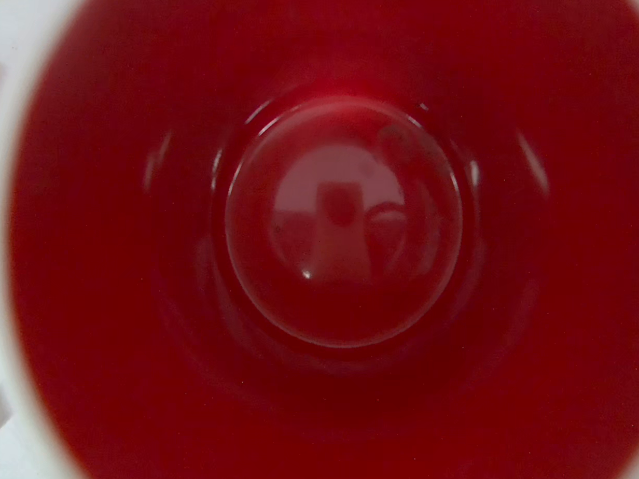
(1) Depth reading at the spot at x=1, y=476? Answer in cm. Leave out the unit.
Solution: 19.1
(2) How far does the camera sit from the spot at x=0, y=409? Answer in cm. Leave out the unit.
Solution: 19.3
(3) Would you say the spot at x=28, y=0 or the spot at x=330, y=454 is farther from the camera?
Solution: spot at x=28, y=0
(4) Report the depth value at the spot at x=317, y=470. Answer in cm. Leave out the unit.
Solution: 7.0
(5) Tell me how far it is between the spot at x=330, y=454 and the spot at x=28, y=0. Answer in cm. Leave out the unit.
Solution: 27.0
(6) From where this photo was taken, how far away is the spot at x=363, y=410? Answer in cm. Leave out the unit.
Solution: 8.6
